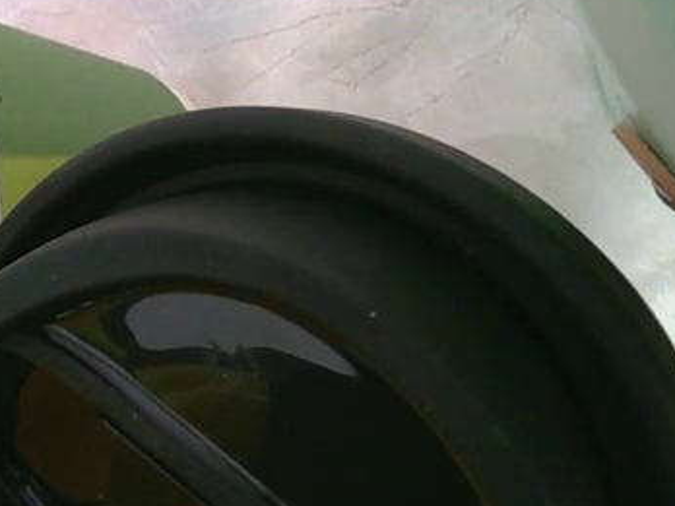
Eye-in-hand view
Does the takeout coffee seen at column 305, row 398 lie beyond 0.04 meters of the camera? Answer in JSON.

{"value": true}

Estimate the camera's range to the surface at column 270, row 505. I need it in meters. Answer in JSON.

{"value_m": 0.068}

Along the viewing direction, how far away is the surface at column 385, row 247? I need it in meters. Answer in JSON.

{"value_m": 0.067}

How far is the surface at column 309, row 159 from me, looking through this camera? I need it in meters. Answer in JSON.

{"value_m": 0.073}

